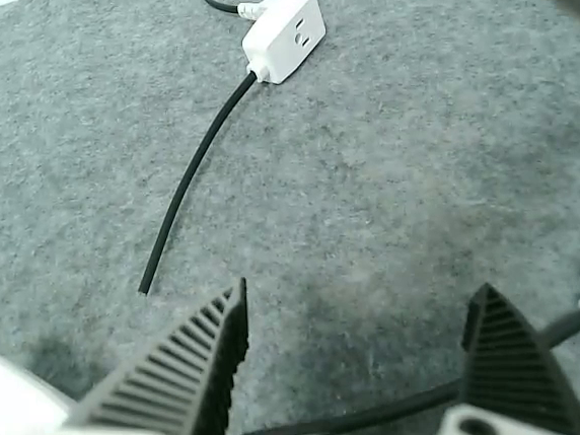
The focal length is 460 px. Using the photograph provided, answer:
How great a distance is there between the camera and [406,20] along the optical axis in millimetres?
275

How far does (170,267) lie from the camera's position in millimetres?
214

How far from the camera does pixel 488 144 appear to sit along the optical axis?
0.215 meters

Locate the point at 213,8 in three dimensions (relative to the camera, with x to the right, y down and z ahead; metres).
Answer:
(-0.054, -0.147, 0.322)

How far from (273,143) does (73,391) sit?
0.481 ft

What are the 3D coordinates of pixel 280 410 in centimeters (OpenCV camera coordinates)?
(-0.4, 7.1, 17.1)

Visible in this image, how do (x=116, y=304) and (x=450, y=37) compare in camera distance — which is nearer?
(x=116, y=304)

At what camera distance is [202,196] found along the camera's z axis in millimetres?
233

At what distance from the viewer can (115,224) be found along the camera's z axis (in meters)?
0.235

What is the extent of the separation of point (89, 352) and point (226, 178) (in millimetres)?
101

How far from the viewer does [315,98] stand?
0.255 meters

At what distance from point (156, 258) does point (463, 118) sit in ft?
0.537

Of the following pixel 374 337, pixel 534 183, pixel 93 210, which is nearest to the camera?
pixel 374 337

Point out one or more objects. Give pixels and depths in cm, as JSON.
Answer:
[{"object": "fuzzy grey counter", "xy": [400, 152], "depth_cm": 22.3}]

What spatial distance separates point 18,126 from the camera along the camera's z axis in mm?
295

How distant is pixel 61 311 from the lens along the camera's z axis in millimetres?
213

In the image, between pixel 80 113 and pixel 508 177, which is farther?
pixel 80 113

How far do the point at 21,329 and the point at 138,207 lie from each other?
7.6 centimetres
